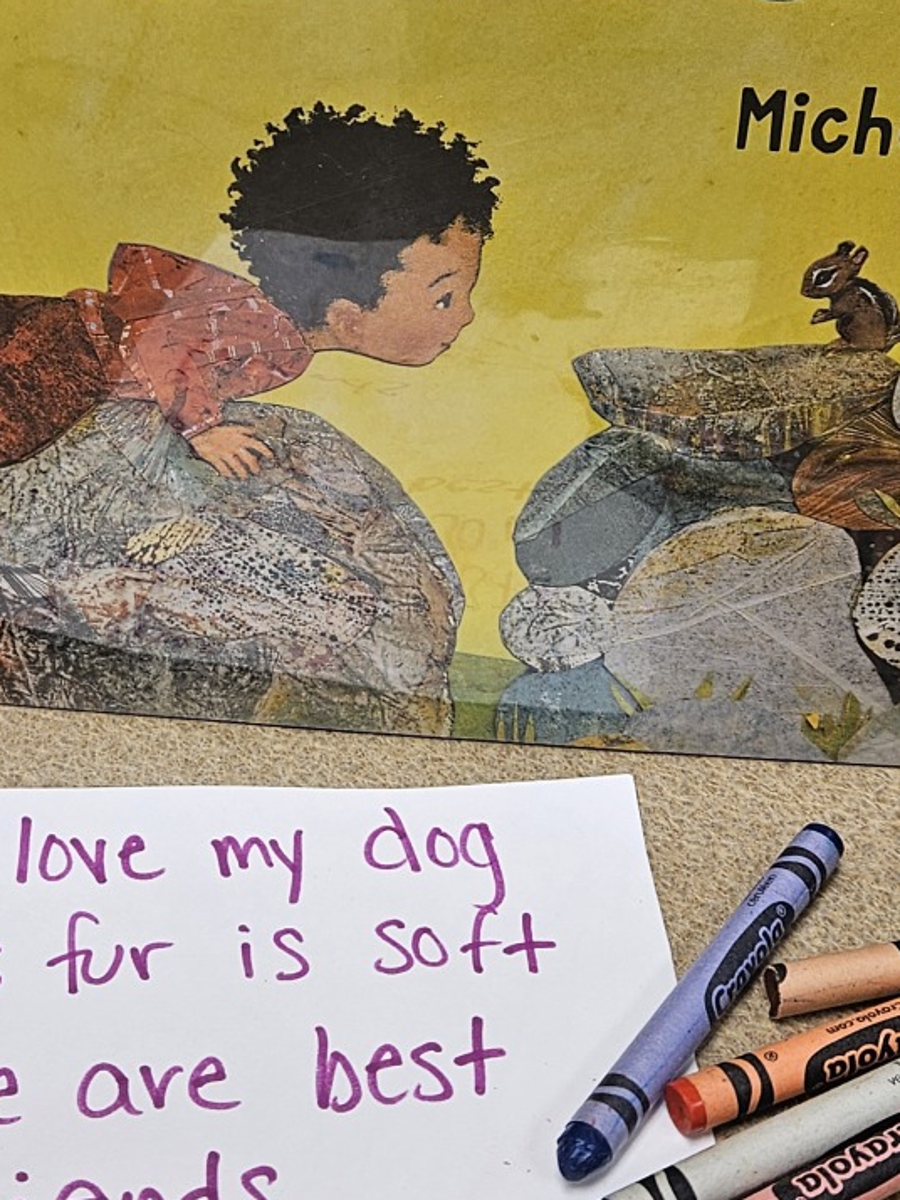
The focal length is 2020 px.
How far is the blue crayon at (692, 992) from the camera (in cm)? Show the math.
Opposite edges: (832, 830), (564, 1177)
Actual size ≈ 9.9 cm
Size in the image = √((832 − 564)² + (1177 − 830)²) = 438 px
Distance = focal length × actual size ÷ size in the image = 2020 × 9.9 ÷ 438 = 45.7 cm
